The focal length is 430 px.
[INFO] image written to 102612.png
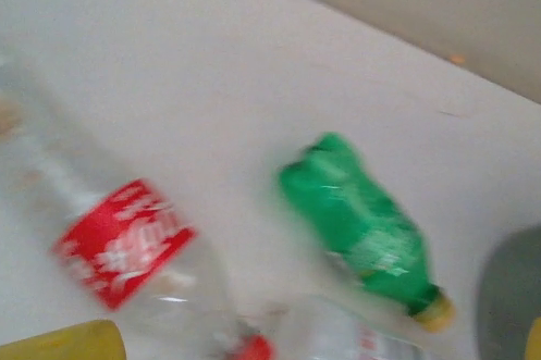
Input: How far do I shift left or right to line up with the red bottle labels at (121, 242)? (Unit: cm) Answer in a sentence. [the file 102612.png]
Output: The off-center distance of the red bottle labels at (121, 242) from the gripper centerline is 10.0 centimeters to the left.
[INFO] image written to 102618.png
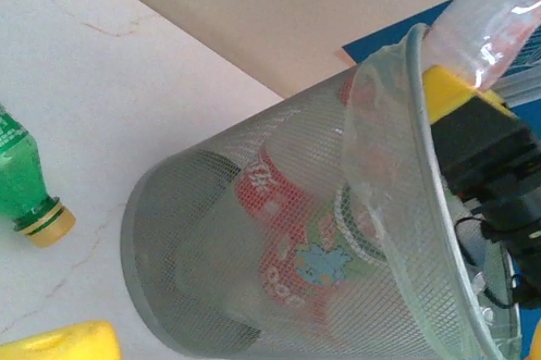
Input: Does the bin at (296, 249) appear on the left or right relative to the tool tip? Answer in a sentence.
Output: To line up with the bin at (296, 249), the gripper must shift left.
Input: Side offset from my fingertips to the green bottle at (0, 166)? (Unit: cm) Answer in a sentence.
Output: Compared with the fingertips, the green bottle at (0, 166) sits off to the side by 18.6 centimeters to the left.
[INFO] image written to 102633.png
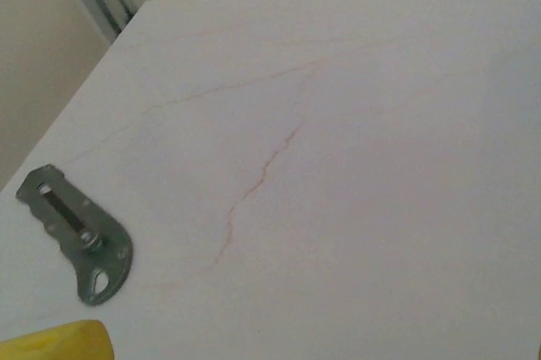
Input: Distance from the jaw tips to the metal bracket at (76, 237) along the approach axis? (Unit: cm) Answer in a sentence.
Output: The along-axis distance from the fingertips to the metal bracket at (76, 237) works out to 12.8 centimeters.
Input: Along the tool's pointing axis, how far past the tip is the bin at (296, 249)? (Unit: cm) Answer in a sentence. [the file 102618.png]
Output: Ignoring sideways offset, the bin at (296, 249) is ahead of the fingertips along the gripper's axis by 15.6 centimeters.
